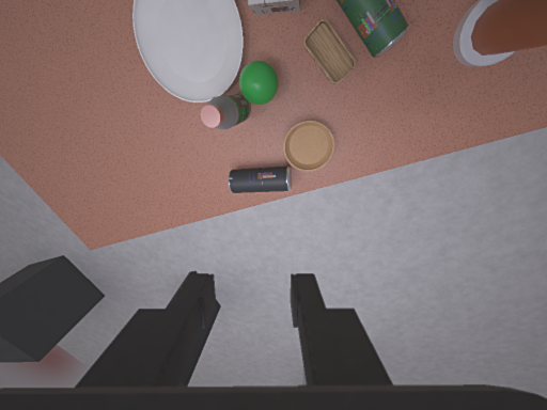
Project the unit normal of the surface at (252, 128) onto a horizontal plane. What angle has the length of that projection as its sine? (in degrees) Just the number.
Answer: 0
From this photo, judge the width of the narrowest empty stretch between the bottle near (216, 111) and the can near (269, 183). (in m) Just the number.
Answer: 0.09
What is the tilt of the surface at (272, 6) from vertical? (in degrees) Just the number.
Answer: 1
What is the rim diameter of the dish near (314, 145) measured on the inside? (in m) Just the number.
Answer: 0.09
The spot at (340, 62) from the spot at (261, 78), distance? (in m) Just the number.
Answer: 0.14
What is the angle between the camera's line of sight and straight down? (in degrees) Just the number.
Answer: 31
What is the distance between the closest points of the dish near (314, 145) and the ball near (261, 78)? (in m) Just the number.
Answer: 0.06
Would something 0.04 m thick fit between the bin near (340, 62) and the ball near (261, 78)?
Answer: yes
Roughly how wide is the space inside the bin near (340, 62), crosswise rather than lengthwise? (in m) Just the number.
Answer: 0.04
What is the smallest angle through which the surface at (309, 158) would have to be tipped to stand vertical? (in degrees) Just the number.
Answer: 88
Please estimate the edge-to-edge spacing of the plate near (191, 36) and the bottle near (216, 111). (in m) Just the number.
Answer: 0.01
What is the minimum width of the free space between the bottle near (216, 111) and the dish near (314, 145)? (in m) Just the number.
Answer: 0.08
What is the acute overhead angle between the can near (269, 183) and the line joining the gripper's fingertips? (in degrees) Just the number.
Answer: 7
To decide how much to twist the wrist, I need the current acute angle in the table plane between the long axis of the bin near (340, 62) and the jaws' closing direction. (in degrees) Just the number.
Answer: 45
